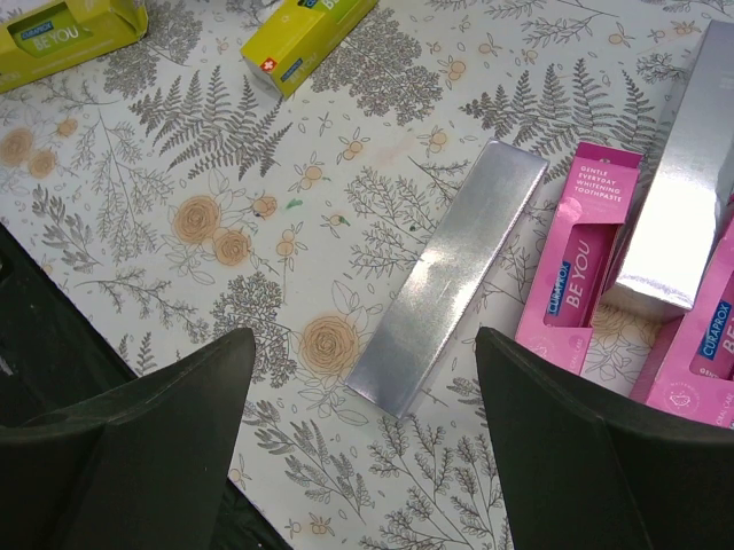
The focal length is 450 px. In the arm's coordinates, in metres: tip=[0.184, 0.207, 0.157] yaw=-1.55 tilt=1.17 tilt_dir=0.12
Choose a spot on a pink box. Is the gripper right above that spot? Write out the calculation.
Pink box: pixel (554, 329)
Where the gripper would land: (406, 367)
Gap right in the picture ≈ 0.079 m
Gap up in the picture ≈ 0.019 m
Picture right, in the arm's axes = (cos(yaw), sin(yaw)) = (cos(-1.55), sin(-1.55)) = (0.021, -1.000)
Picture up, in the arm's axes = (-sin(yaw), cos(yaw)) = (1.000, 0.021)
Move = gap right · picture right + gap up · picture up = 0.079 · (0.021, -1.000) + 0.019 · (1.000, 0.021) = (0.021, -0.079) m
Target = tip + move = (0.184, 0.207) + (0.021, -0.079) = (0.205, 0.128) m
Distance to move = √(0.021² + (-0.079)²) = 0.082 m
Lined up (within 0.02 m)? 0.082 ≥ 0.02, so no
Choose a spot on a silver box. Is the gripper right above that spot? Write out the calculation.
Silver box: pixel (393, 367)
Where the gripper would land: (406, 367)
Gap right in the picture ≈ -0.006 m
Gap up in the picture ≈ 0.000 m
Picture right, in the arm's axes = (cos(yaw), sin(yaw)) = (cos(-1.55), sin(-1.55)) = (0.021, -1.000)
Picture up, in the arm's axes = (-sin(yaw), cos(yaw)) = (1.000, 0.021)
Move = gap right · picture right + gap up · picture up = -0.006 · (0.021, -1.000) + 0.000 · (1.000, 0.021) = (0.000, 0.006) m
Target = tip + move = (0.184, 0.207) + (0.000, 0.006) = (0.184, 0.213) m
Distance to move = √(0.000² + 0.006²) = 0.006 m
Lined up (within 0.02 m)? 0.006 < 0.02, so yes
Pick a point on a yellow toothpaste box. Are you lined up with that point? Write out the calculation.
Yellow toothpaste box: pixel (302, 33)
Where the gripper would land: (406, 367)
Gap right in the picture ≈ -0.071 m
Gap up in the picture ≈ 0.242 m
Picture right, in the arm's axes = (cos(yaw), sin(yaw)) = (cos(-1.55), sin(-1.55)) = (0.021, -1.000)
Picture up, in the arm's axes = (-sin(yaw), cos(yaw)) = (1.000, 0.021)
Move = gap right · picture right + gap up · picture up = -0.071 · (0.021, -1.000) + 0.242 · (1.000, 0.021) = (0.241, 0.076) m
Target = tip + move = (0.184, 0.207) + (0.241, 0.076) = (0.425, 0.283) m
Distance to move = √(0.241² + 0.076²) = 0.253 m
Lined up (within 0.02 m)? 0.253 ≥ 0.02, so no
